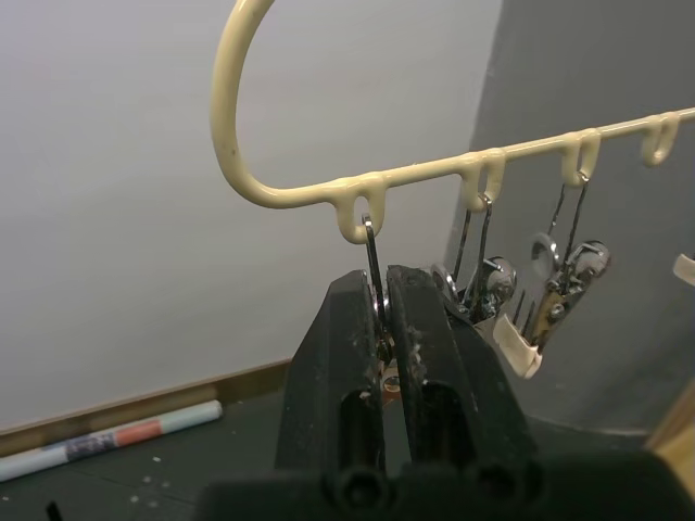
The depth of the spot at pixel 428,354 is 7 cm.
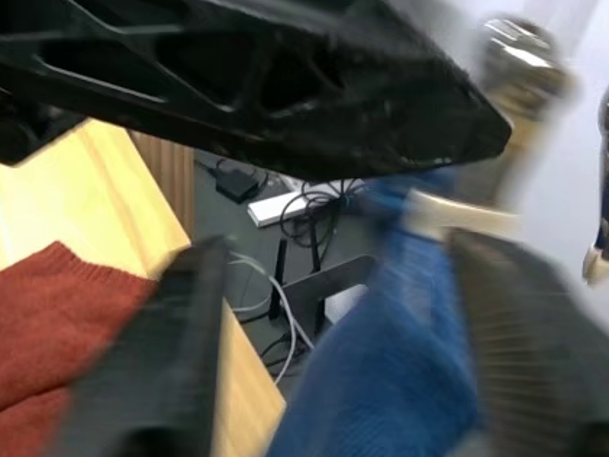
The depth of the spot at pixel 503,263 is 9 cm.
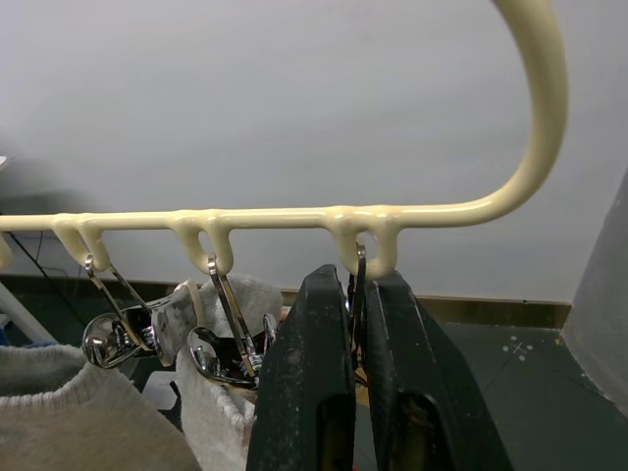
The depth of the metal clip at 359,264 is 9 cm.
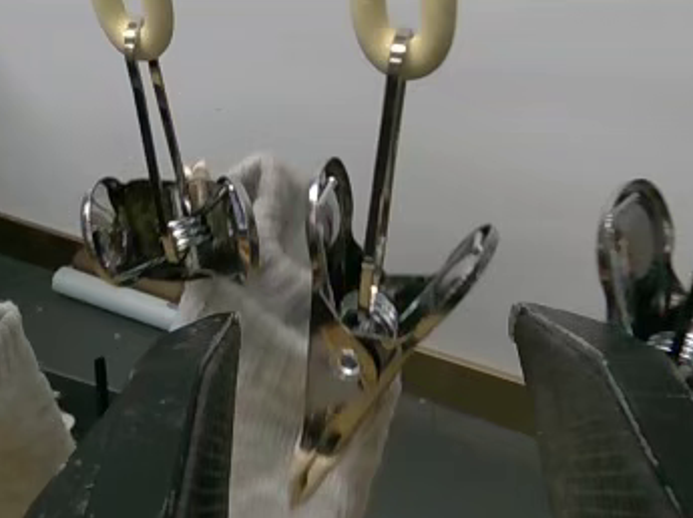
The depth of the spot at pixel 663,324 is 12 cm.
